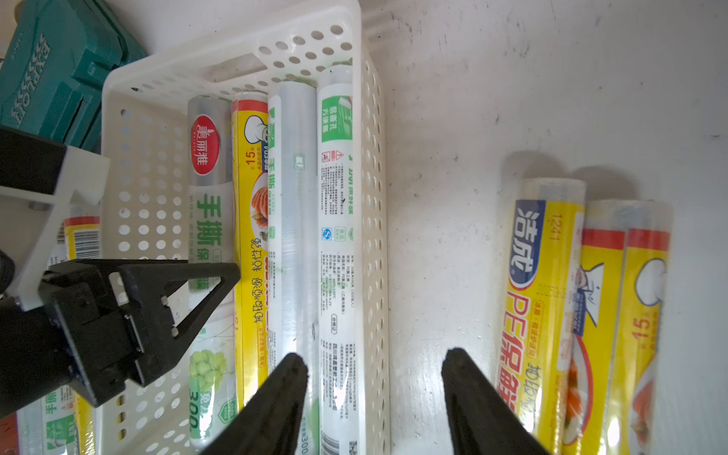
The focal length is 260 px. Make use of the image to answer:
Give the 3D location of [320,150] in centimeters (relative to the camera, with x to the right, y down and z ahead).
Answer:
(-3.5, -5.4, 20.0)

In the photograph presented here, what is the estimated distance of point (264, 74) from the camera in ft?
0.715

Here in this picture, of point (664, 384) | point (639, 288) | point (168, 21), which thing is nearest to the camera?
point (639, 288)

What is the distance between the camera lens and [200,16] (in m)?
0.318

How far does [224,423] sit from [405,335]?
0.192 m

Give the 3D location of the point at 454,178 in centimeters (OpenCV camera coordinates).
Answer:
(7.3, -3.4, 20.8)

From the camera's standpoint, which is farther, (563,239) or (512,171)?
(512,171)

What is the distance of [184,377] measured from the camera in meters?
0.287

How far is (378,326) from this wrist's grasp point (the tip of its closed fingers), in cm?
9.5

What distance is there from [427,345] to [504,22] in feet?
0.813

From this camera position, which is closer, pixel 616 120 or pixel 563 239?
pixel 563 239

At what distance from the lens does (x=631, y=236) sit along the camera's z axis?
14.0 centimetres

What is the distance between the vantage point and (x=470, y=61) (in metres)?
0.206

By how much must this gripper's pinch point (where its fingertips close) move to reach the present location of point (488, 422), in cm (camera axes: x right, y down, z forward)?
(3.2, -0.2, -2.8)

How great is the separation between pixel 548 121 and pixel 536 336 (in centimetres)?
14.1

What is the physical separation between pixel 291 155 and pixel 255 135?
5.3cm

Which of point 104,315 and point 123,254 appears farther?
point 123,254

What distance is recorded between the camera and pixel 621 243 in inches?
5.60

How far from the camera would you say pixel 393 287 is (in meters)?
0.220

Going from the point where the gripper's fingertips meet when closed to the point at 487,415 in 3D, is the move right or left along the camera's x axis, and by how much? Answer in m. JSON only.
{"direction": "right", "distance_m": 0.032}

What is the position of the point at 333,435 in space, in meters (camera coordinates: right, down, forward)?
(-0.023, 0.146, 0.189)

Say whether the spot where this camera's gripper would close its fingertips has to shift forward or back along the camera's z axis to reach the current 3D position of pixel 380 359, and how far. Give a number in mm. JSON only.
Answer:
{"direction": "forward", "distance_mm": 96}

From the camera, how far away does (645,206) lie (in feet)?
0.458

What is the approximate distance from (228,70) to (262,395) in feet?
0.778

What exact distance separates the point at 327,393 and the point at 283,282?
85 mm

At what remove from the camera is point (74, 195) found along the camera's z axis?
22.2 cm

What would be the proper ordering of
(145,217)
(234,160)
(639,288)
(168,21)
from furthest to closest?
(168,21)
(145,217)
(234,160)
(639,288)
